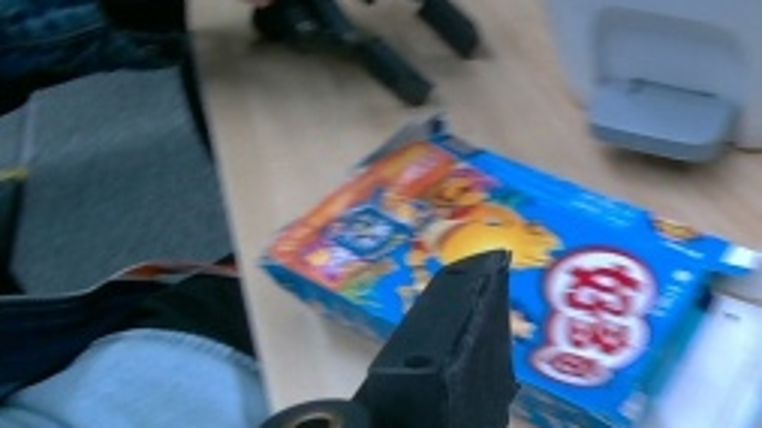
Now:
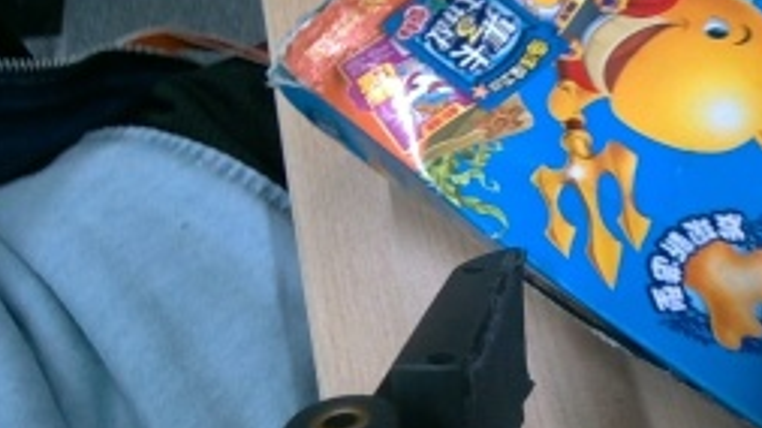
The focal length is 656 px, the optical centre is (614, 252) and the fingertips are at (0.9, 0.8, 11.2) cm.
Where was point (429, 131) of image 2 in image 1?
[345, 275]
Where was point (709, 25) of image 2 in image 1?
[489, 220]
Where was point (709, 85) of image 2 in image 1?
[488, 245]
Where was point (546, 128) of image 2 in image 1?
[405, 269]
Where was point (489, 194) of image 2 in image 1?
[376, 299]
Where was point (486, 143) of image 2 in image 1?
[374, 278]
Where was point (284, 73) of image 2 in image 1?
[266, 259]
